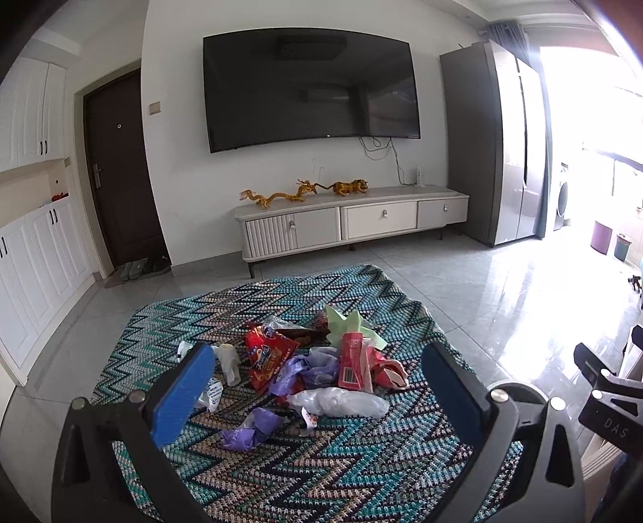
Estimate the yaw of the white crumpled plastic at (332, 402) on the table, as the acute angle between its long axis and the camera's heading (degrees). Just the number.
72
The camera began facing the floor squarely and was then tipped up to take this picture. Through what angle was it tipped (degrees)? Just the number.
63
